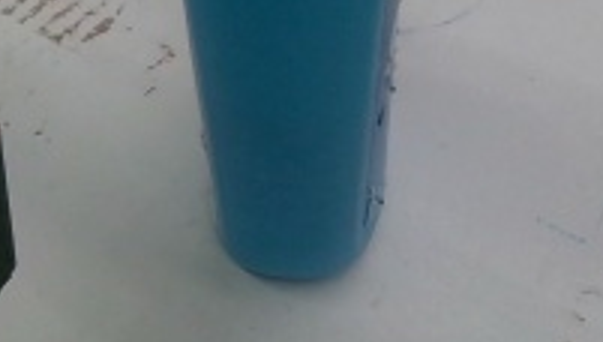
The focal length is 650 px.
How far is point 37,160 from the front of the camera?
0.23 m

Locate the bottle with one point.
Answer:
(292,7)

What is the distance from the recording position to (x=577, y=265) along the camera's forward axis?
0.660 feet

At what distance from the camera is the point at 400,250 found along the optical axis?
20.6 cm

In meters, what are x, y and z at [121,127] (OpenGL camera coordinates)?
(-0.066, 0.016, -0.236)

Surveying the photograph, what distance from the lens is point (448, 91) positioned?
0.806ft

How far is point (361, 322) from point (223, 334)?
0.04 metres

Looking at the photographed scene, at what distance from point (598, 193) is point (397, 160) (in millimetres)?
64

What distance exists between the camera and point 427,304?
19.5 cm

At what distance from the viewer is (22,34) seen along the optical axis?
268 millimetres

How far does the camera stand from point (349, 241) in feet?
0.62

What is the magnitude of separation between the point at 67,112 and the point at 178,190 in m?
0.06

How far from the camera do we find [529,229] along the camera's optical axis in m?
0.21

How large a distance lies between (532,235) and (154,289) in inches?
4.58

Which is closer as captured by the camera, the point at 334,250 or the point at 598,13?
the point at 334,250

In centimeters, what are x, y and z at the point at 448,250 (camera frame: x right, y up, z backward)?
(4.4, -2.4, -20.6)
